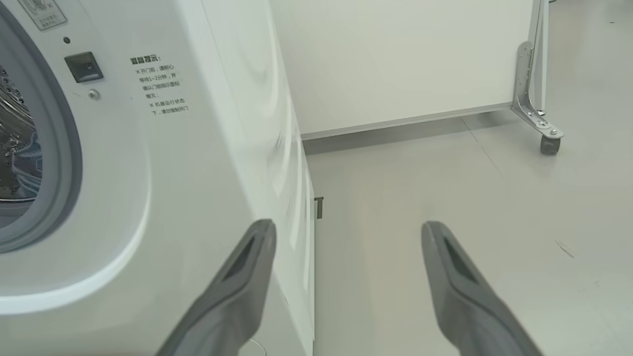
Out of the spot at (561, 310) and the spot at (563, 47), the one further from the camera is the spot at (563, 47).
The distance between the lens and the spot at (493, 197) is 83.0cm.
From the viewpoint of this photo, the spot at (78, 323) is 46.3cm away.
The depth gap between the spot at (398, 179) and the farther spot at (509, 119) is 15.4cm.
The depth of the spot at (540, 23) is 93.5cm.
